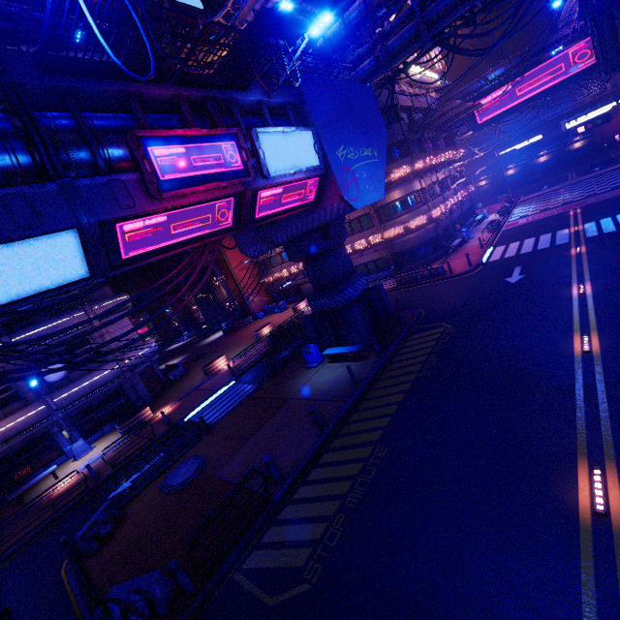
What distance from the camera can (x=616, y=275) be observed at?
563 inches

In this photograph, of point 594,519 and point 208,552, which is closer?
point 594,519

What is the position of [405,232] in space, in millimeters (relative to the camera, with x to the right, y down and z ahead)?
(9090, -7337, 29531)

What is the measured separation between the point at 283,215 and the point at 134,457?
1605cm

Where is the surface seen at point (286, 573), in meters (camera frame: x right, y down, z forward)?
(-0.60, 6.62, 7.80)

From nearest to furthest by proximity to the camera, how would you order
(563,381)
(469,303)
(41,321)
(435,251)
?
(563,381), (469,303), (41,321), (435,251)

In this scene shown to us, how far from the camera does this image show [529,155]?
57875 mm

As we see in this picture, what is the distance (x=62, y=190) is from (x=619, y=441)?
1392 cm

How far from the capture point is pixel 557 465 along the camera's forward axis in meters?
7.45

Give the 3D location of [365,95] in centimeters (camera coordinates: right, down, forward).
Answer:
(309, -1189, 1717)

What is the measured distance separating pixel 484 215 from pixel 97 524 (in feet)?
152

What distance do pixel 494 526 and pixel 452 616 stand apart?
2.00 m

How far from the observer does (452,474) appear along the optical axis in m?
8.40

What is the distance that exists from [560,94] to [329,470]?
81066 mm

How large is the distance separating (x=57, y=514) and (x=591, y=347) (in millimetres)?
24079

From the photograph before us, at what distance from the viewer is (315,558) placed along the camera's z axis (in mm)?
7832

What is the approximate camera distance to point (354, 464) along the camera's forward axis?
1026 centimetres

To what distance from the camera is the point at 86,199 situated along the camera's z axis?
7.00 metres

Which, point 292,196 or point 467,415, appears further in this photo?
point 292,196

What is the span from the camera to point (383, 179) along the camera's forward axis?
1702 centimetres

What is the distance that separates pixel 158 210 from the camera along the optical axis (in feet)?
27.1

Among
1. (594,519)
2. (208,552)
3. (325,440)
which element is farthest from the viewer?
(325,440)

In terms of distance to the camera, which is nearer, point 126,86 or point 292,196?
point 126,86
